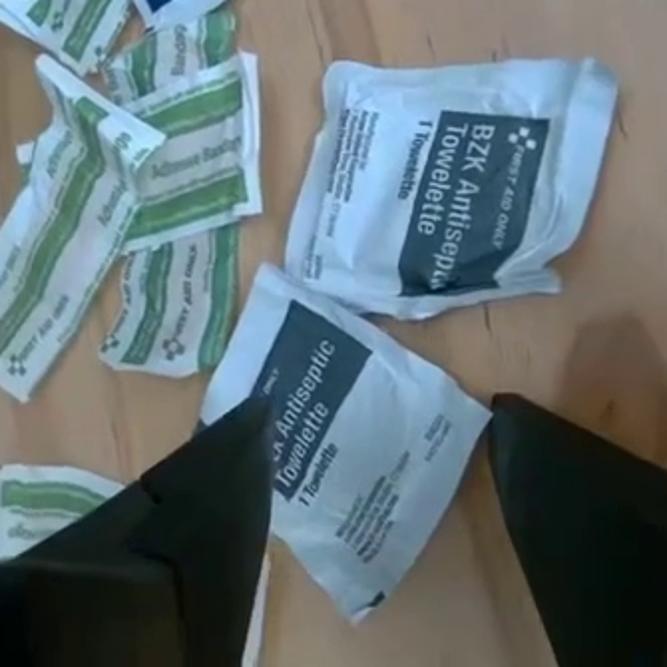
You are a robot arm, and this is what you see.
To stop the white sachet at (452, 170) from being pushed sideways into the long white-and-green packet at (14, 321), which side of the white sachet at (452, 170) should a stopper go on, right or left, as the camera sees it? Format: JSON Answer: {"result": "left"}
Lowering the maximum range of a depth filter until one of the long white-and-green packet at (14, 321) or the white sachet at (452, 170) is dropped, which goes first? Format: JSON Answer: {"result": "the long white-and-green packet"}
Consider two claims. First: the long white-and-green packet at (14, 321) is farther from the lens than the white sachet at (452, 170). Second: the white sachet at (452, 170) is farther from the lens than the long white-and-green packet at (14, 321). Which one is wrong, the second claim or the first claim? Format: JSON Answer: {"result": "the second claim"}
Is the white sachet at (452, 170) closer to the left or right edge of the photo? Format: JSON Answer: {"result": "right"}
